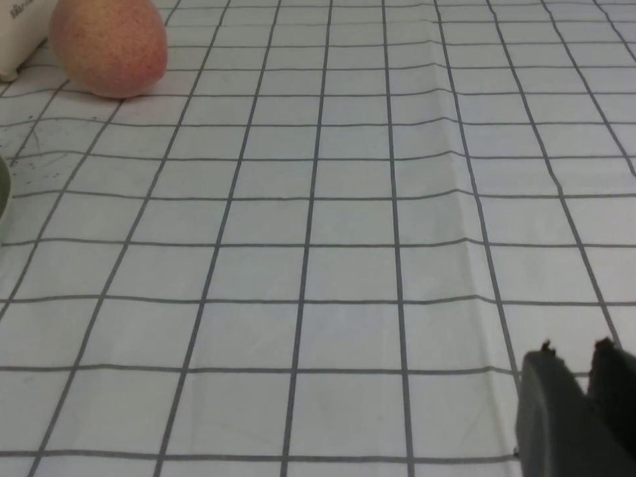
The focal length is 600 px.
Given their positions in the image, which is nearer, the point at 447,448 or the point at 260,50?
the point at 447,448

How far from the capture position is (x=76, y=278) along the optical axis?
30.5 cm

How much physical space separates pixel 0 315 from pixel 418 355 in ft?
0.646

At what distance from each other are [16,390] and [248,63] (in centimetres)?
30.2

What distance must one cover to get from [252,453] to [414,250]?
0.131 meters

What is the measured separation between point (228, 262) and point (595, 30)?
367 mm

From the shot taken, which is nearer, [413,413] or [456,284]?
[413,413]

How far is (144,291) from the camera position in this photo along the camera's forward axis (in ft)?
0.969

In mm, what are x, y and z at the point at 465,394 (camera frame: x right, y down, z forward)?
(60, 63, 241)

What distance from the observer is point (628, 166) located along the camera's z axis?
348 mm

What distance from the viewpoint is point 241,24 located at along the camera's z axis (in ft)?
1.730

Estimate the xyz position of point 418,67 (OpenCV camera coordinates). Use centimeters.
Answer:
(7.5, -12.8, 45.1)

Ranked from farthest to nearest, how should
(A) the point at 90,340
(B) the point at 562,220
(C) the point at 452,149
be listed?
1. (C) the point at 452,149
2. (B) the point at 562,220
3. (A) the point at 90,340

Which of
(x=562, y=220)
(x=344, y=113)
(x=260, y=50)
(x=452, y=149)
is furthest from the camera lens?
(x=260, y=50)

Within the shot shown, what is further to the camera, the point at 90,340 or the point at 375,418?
the point at 90,340

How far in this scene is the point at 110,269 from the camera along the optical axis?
1.011 feet

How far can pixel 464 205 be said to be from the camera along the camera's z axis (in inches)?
12.98

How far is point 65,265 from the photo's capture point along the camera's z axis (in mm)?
312

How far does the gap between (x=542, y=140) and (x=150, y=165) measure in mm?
245

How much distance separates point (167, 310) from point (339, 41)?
297 mm

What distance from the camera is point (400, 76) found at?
0.444 meters

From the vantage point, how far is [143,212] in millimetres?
342

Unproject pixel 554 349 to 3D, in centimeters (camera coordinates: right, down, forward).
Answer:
(9.8, 4.6, 24.6)
